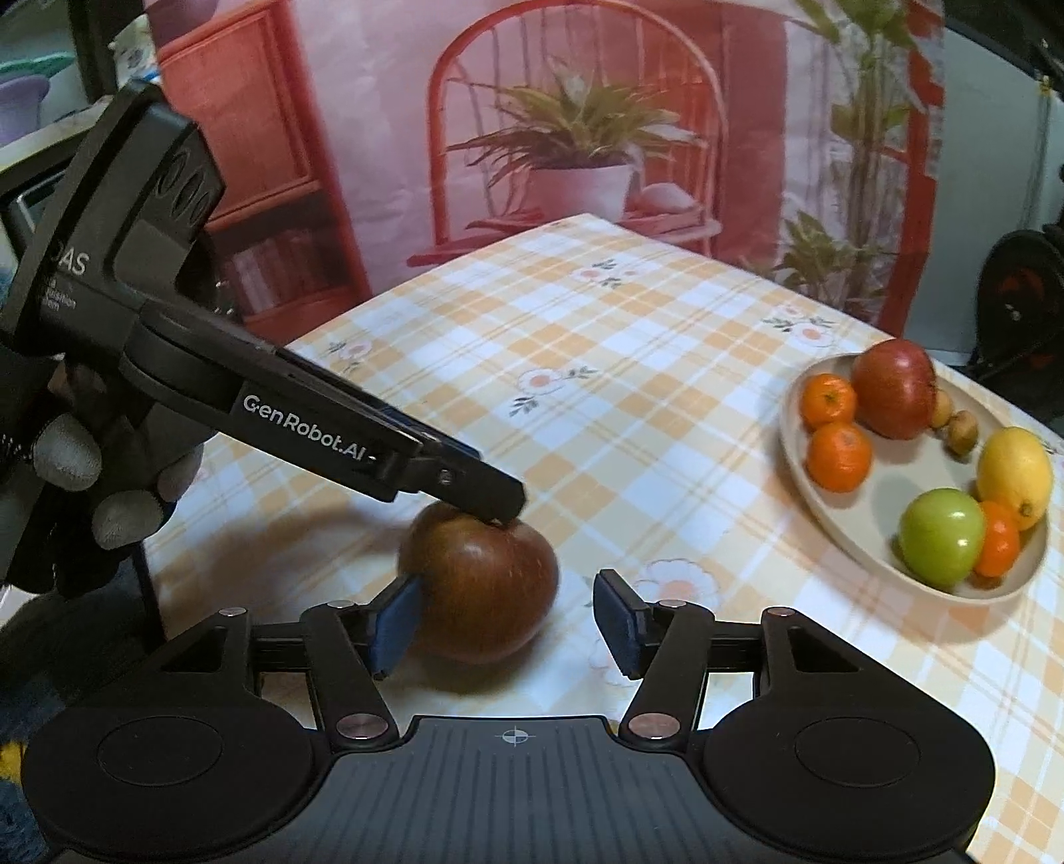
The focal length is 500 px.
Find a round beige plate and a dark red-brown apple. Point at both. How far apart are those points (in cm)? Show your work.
Round beige plate: pixel (862, 520), depth ≈ 21.2 cm
Dark red-brown apple: pixel (489, 592), depth ≈ 13.3 cm
Difference in the image plane ≈ 19.2 cm
Depth difference = 21.2 - 13.3 = 7.9 cm
Straight-line distance = √(difference in the image plane² + depth difference²) = √(19.2² + 7.9²) = 20.8 cm
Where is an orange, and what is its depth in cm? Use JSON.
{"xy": [840, 451], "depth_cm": 21.3}
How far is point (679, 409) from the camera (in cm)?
29.7
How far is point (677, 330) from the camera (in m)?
0.363
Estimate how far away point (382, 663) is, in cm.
9.9
